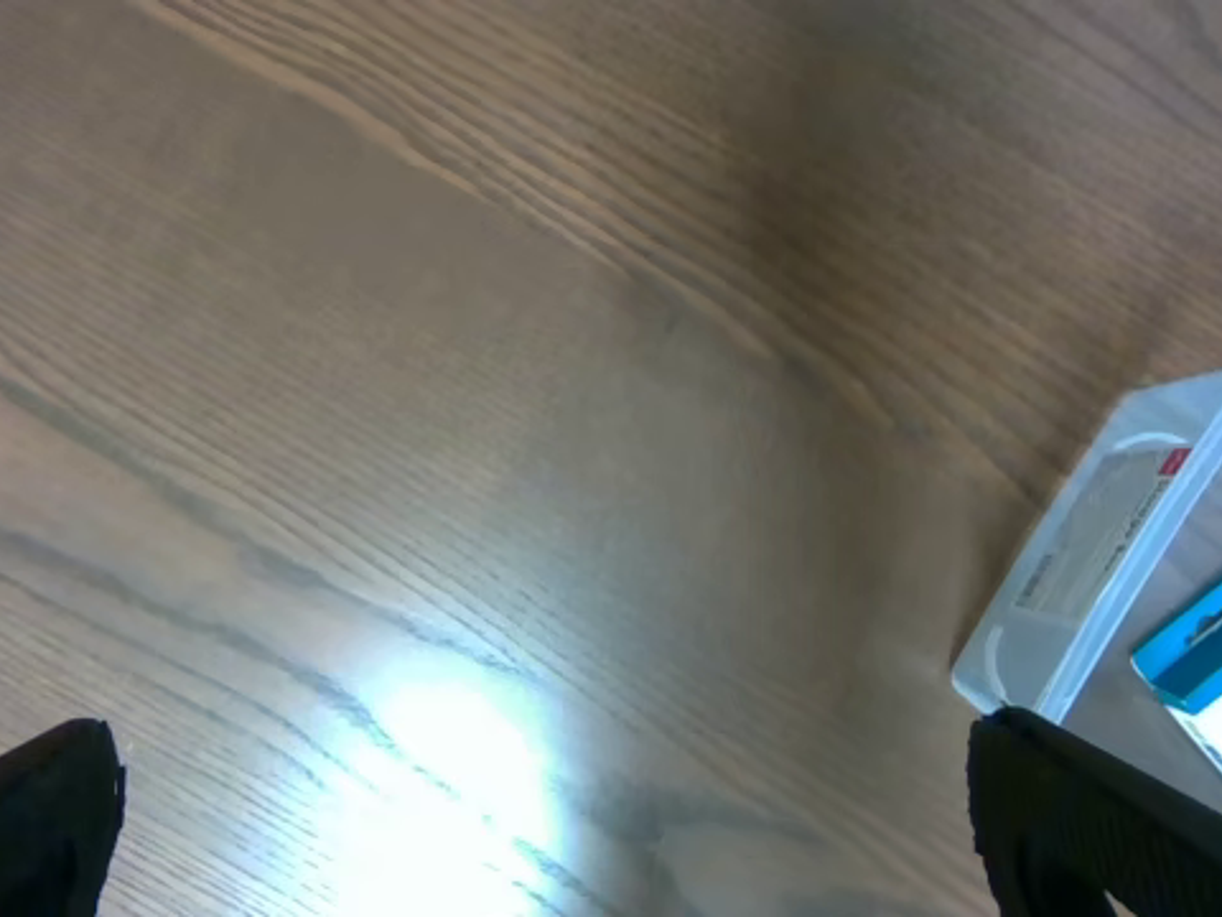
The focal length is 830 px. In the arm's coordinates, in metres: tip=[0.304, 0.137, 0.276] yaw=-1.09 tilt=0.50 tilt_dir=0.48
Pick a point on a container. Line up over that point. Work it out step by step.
Container: at (1192, 441)
Spot straight below the gripper: (564, 560)
Offset right in the image ≈ 0.228 m
Offset up in the image ≈ 0.052 m
Image right, in the arm's axes = (cos(yaw), sin(yaw)) = (cos(-1.09), sin(-1.09)) = (0.462, -0.887)
Image up, in the arm's axes = (-sin(yaw), cos(yaw)) = (0.887, 0.462)
Move = offset right * image right + offset up * image up = 0.228 * (0.462, -0.887) + 0.052 * (0.887, 0.462) = (0.151, -0.178) m
Target = tip + move = (0.304, 0.137) + (0.151, -0.178) = (0.455, -0.041) m
Length of the move = sqrt(0.151^2 + (-0.178)^2) = 0.233 m
Lined up before moving (within 0.02 m)? 0.233 >= 0.02, so no
